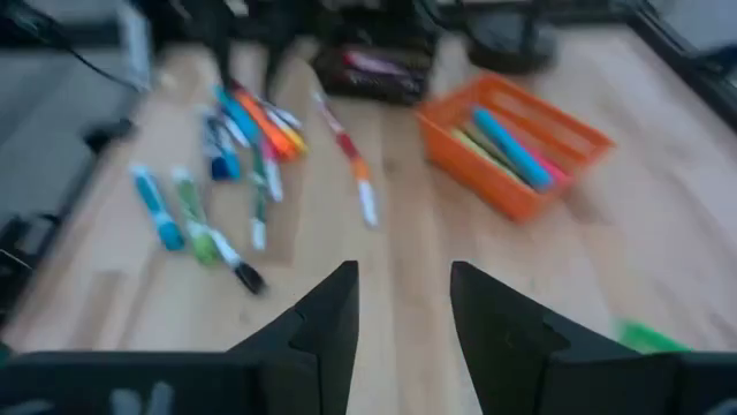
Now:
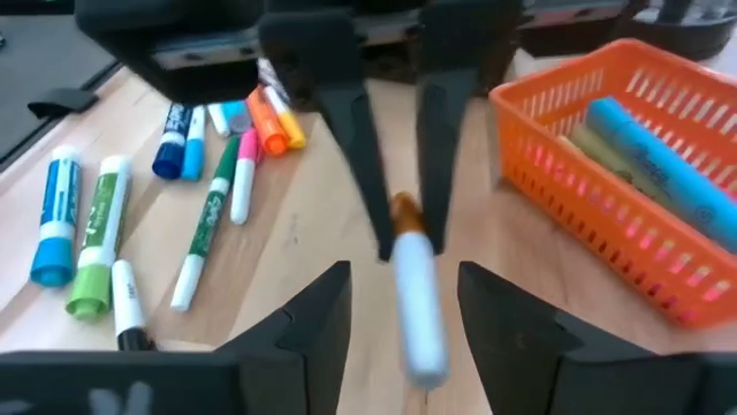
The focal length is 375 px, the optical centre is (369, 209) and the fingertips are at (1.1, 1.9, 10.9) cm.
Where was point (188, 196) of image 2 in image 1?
[238, 188]
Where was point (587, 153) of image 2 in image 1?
[473, 140]
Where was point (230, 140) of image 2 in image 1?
[253, 150]
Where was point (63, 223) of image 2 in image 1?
[166, 212]
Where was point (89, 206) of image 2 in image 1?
[177, 201]
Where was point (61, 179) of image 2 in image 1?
[152, 187]
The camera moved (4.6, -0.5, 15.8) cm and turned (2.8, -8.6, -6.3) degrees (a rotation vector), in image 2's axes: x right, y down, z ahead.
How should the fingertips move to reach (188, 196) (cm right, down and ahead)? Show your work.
Match in image 1: (238, 188)
Lens distortion: small
Without the rotation = (238, 188) rotated by (-2.8, 8.6, 6.3) degrees = (301, 196)
Disparity in x = 301 - 188 = 113 px
Pixels from centre = 301 - 369 = -68 px
Depth = (focal length * move right - pixels from centre * move ahead) / disparity = (375 * 4.6 - (-68) * 15.8) / 113 = (1725 - (-1074.4)) / 113 = 2799.4 / 113 = 24.8 cm
Right of the camera = (x - centre x) * depth / focal length = (188 - 369) * 24.8 / 375 = -12.0 cm
Down from the camera = (y - centre y) * depth / focal length = (196 - 209) * 24.8 / 375 = -0.9 cm
Offset = (right, down, depth) - fingertips = (-12.0, -0.9, 24.8) - (1.1, 1.9, 10.9) = (-13.1, -2.8, 13.9) cm
Would the fingertips close on that exact spot? no
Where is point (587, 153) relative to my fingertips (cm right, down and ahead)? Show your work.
Match in image 1: (473, 140)
Lens distortion: small
Without the rotation = (473, 140) rotated by (-2.8, 8.6, 6.3) degrees = (542, 171)
Disparity in x = 542 - 587 = -45 px
Pixels from centre = 542 - 369 = 173 px
Depth = (focal length * move right - pixels from centre * move ahead) / disparity = (375 * 4.6 - 173 * 15.8) / (-45) = (1725 - 2733.4) / (-45) = -1008.4 / (-45) = 22.4 cm
Right of the camera: about 13.2 cm
Down from the camera: about -3.3 cm
Offset = (right, down, depth) - fingertips = (13.2, -3.3, 22.4) - (1.1, 1.9, 10.9) = (12.1, -5.2, 11.5) cm
Would the fingertips close on that exact spot? no
